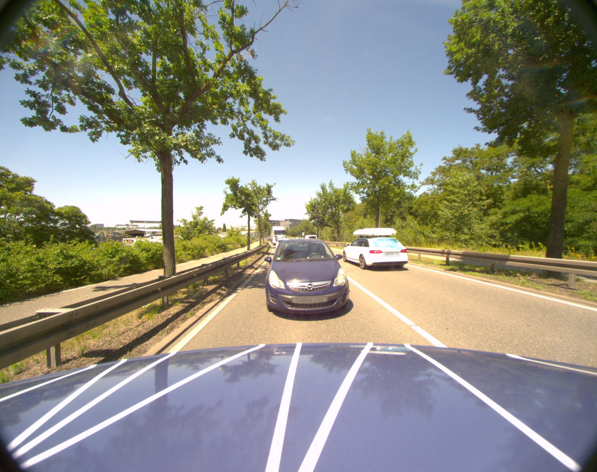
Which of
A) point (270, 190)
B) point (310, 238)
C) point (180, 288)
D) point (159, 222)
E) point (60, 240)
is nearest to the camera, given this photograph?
point (180, 288)

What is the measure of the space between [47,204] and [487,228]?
2836 cm

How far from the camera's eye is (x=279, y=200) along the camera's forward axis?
3031cm

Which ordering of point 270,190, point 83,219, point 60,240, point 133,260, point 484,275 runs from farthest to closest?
point 270,190 → point 83,219 → point 60,240 → point 133,260 → point 484,275

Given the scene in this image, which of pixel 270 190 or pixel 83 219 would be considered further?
pixel 270 190

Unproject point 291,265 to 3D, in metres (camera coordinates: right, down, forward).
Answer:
(-0.22, 0.76, 5.99)

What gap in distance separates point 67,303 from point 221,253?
45.7 ft

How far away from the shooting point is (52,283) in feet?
18.3

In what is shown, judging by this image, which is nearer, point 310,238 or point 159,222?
point 159,222

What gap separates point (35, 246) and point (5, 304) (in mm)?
8331

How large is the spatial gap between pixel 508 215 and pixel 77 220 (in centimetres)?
3054

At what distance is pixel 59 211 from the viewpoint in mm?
11805

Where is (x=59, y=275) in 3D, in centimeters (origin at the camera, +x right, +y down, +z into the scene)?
(-660, 101, 577)

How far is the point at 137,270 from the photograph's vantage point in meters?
8.68

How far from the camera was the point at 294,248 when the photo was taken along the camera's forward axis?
17.3 ft

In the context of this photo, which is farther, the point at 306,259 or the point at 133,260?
the point at 133,260

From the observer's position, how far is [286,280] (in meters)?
3.91

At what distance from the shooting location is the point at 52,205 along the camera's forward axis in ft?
37.9

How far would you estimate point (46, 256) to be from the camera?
5.99 metres

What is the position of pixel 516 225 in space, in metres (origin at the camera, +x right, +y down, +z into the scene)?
(20.47, -1.22, 19.74)

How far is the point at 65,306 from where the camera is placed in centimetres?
483

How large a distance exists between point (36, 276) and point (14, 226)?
21.3 feet

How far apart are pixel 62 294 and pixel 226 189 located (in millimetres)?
13071
